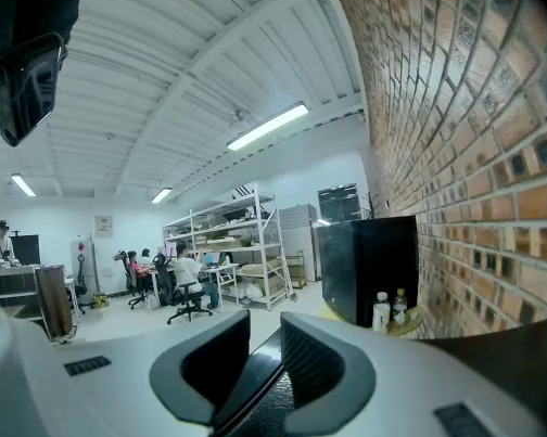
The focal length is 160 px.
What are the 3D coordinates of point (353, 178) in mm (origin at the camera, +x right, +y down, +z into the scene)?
(1814, -924, 3531)

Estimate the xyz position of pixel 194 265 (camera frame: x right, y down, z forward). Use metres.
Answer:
(-1.198, 0.706, 2.257)

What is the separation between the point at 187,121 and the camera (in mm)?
2059

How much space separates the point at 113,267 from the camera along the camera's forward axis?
2.908 m

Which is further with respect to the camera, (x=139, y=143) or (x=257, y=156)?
(x=257, y=156)

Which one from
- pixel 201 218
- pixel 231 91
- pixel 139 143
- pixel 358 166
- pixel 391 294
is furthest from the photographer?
pixel 201 218

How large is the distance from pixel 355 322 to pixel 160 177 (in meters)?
4.636

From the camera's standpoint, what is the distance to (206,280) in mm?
2690

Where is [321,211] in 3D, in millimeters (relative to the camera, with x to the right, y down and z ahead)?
(1177, -165, 3932)

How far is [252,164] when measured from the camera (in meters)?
3.388

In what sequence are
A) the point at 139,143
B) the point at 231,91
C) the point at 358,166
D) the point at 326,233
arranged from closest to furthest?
the point at 326,233
the point at 231,91
the point at 139,143
the point at 358,166

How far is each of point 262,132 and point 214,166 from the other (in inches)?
73.81

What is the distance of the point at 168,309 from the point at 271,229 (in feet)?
8.401

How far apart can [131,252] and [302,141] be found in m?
4.187

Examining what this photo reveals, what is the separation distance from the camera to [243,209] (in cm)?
351.3

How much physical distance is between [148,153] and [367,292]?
3.672 metres

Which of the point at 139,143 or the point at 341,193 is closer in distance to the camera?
the point at 139,143

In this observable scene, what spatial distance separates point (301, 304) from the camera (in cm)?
249.7

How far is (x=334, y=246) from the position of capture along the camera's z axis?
0.795 m

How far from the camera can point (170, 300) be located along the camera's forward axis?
218.5cm

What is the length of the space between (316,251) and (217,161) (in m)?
3.028

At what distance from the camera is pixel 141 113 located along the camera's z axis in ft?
5.182

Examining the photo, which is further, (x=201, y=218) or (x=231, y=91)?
(x=201, y=218)
